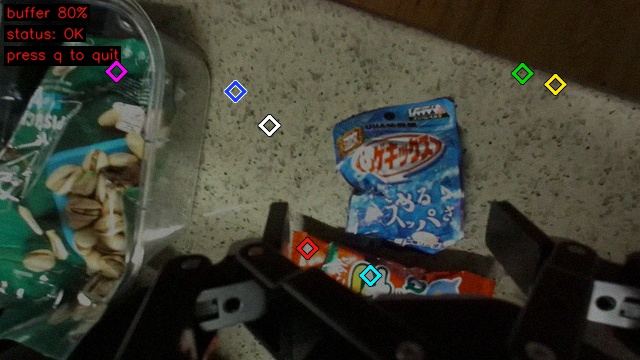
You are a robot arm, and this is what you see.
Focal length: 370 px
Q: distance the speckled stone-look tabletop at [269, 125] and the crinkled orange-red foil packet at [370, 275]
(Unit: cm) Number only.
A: 13.2
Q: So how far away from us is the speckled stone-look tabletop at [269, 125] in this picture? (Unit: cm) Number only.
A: 27.6
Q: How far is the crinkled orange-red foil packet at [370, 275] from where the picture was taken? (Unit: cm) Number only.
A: 25.2
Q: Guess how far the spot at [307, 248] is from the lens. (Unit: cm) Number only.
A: 27.1
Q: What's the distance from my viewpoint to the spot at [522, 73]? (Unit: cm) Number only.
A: 23.4
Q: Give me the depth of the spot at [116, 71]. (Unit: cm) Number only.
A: 23.9
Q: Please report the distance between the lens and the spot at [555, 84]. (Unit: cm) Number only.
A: 23.1
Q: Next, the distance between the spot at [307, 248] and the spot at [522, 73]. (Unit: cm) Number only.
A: 18.6
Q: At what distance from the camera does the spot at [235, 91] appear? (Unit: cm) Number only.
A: 27.8
